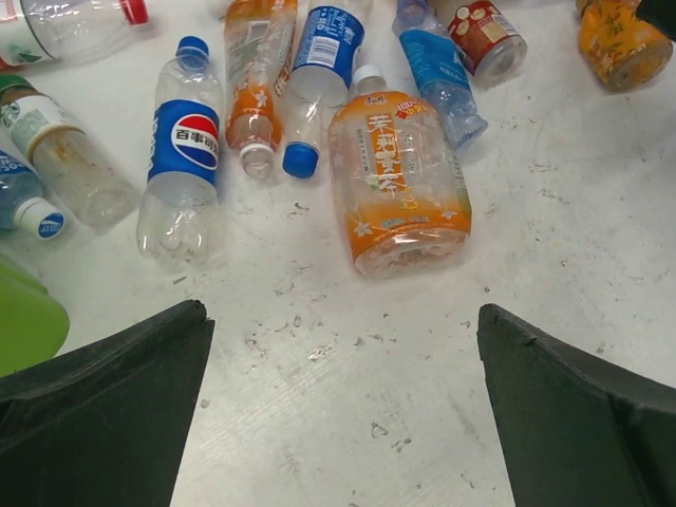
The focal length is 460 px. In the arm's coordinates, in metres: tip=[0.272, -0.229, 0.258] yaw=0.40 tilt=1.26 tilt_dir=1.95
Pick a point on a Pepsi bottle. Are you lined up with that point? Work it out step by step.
Pepsi bottle: pixel (180, 203)
Spot straight below the gripper: (339, 387)
Error right in the picture ≈ -0.133 m
Error up in the picture ≈ 0.140 m
Picture right, in the arm's axes = (cos(yaw), sin(yaw)) = (cos(0.40), sin(0.40)) = (0.921, 0.389)
Picture up, in the arm's axes = (-sin(yaw), cos(yaw)) = (-0.389, 0.921)
Move = error right × picture right + error up × picture up = -0.133 × (0.921, 0.389) + 0.140 × (-0.389, 0.921) = (-0.177, 0.077) m
New position = tip + move = (0.272, -0.229) + (-0.177, 0.077) = (0.095, -0.152) m
Length of the move = √((-0.177)² + 0.077²) = 0.193 m
Lined up (within 0.02 m)? 0.193 ≥ 0.02, so no
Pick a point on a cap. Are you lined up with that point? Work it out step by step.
Cap: pixel (301, 155)
Spot straight below the gripper: (339, 387)
Error right in the picture ≈ -0.036 m
Error up in the picture ≈ 0.191 m
Picture right, in the arm's axes = (cos(yaw), sin(yaw)) = (cos(0.40), sin(0.40)) = (0.921, 0.389)
Picture up, in the arm's axes = (-sin(yaw), cos(yaw)) = (-0.389, 0.921)
Move = error right × picture right + error up × picture up = -0.036 × (0.921, 0.389) + 0.191 × (-0.389, 0.921) = (-0.107, 0.162) m
New position = tip + move = (0.272, -0.229) + (-0.107, 0.162) = (0.165, -0.067) m
Length of the move = √((-0.107)² + 0.162²) = 0.194 m
Lined up (within 0.02 m)? 0.194 ≥ 0.02, so no
